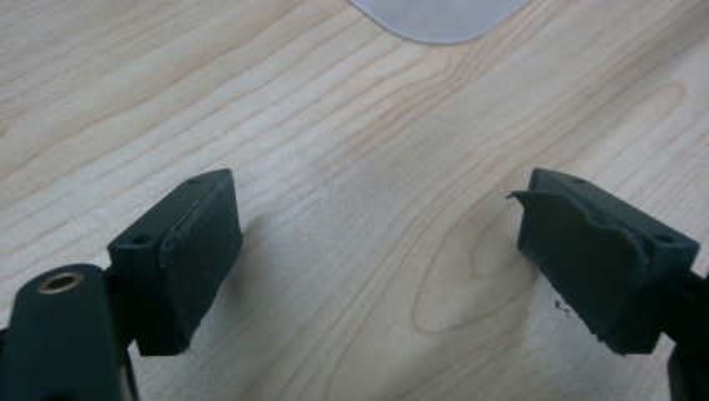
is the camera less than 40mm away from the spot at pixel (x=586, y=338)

no

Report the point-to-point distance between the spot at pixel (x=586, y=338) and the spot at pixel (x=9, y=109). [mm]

about 191mm

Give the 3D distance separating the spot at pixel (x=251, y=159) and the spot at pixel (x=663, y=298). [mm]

about 105mm

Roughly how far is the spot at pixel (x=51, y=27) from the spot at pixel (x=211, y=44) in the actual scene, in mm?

about 63mm

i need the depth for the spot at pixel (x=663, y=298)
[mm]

about 61mm

